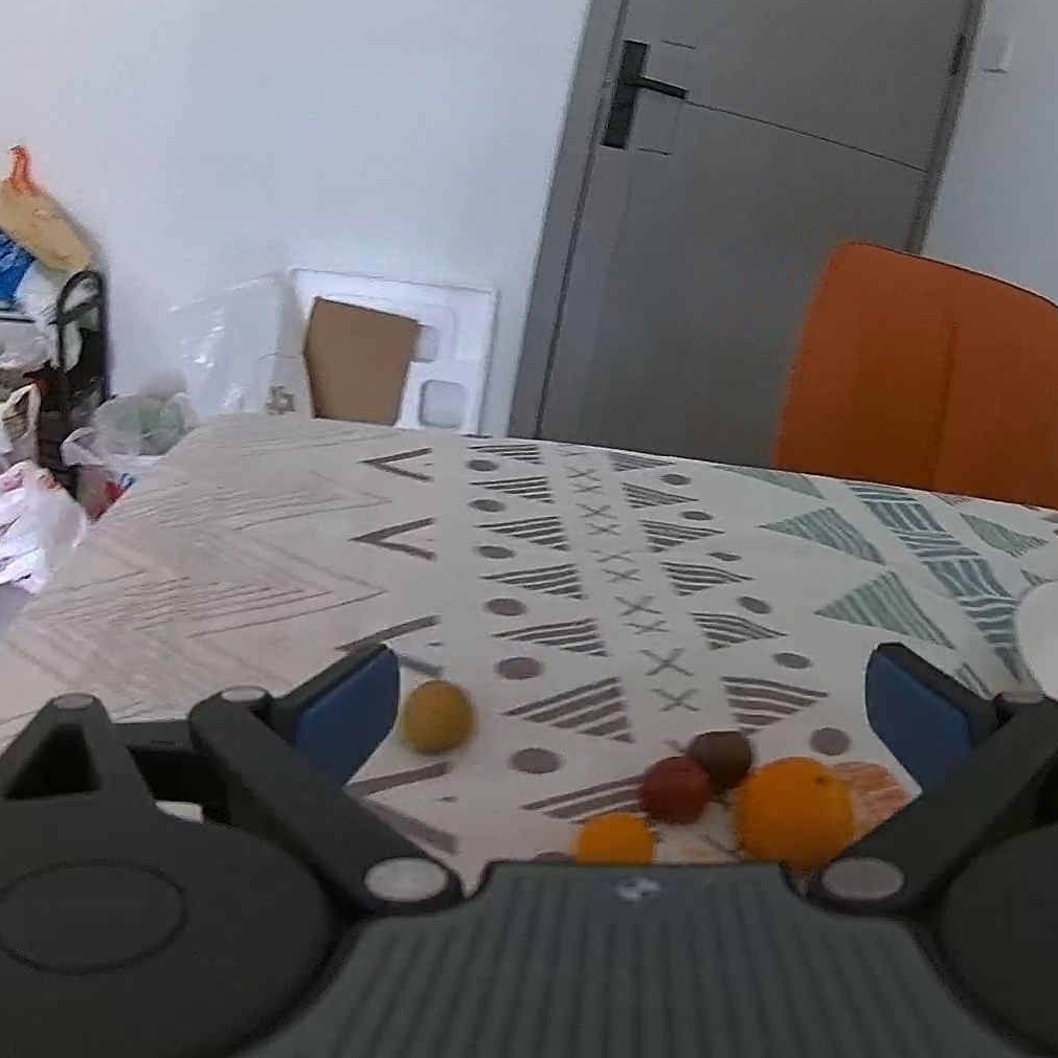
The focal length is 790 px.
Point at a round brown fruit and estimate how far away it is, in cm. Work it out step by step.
Pixel: (675, 791)
Edge pixels: (639, 789), (710, 789)
Apparent span = 710 - 639 = 71 px
Physical span ~ 2.4 cm
Distance from the camera = focal length * physical span / apparent span = 790 * 2.4 / 71 = 26.7 cm
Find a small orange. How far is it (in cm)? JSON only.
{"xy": [791, 805], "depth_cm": 23.9}
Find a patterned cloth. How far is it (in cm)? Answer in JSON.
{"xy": [617, 607], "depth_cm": 36.4}
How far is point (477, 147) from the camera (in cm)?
149.6
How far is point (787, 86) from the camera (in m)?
1.537
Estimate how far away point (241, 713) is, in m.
0.088
